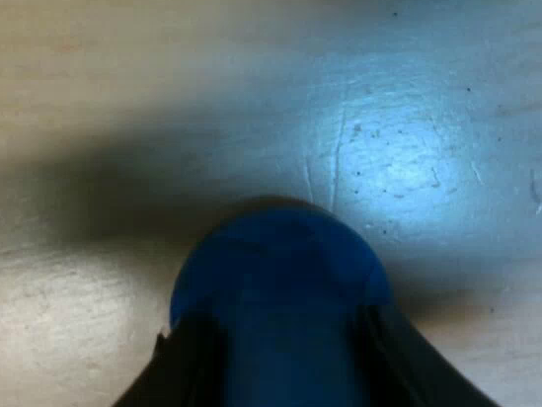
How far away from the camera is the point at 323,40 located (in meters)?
0.132

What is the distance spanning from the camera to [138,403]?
3.24 inches

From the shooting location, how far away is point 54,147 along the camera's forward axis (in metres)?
0.133

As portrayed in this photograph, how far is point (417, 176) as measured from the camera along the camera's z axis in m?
0.139

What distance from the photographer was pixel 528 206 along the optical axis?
14.2 centimetres

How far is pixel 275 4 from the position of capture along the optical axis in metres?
0.130

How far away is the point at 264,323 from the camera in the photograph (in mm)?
96

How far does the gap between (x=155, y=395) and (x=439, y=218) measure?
83 millimetres

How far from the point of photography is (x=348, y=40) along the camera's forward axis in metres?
0.132

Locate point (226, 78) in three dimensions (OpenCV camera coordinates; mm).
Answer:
(-10, -27, 132)

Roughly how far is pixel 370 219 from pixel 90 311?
0.228 ft

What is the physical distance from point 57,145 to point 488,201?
9.9 centimetres

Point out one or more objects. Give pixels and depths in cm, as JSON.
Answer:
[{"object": "wooden table", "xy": [91, 93], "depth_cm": 13.1}, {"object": "blue tamper", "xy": [275, 259], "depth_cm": 11.6}]

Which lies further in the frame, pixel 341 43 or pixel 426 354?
pixel 341 43

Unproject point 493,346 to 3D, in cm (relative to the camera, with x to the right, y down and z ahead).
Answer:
(5.5, 3.5, 14.9)

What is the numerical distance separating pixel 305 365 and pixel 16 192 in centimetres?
8.3

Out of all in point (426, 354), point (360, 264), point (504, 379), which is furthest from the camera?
point (504, 379)
